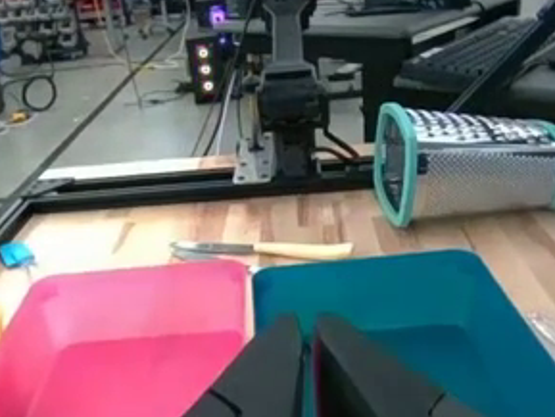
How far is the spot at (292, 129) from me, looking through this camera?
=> ~0.821 meters
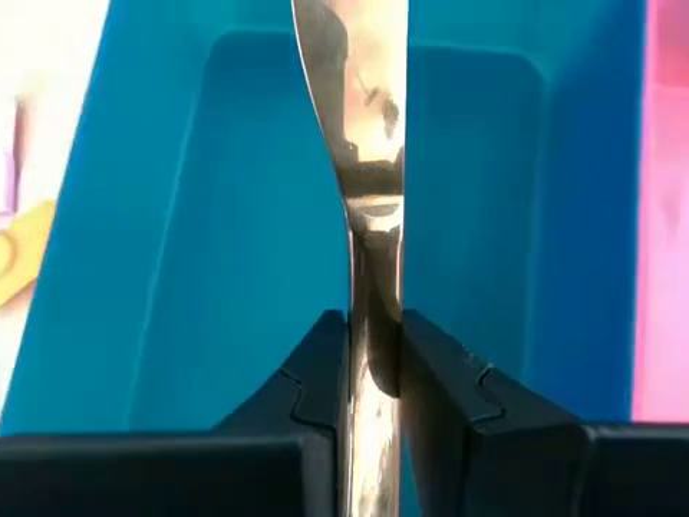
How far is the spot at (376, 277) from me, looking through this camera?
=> ~0.096 meters
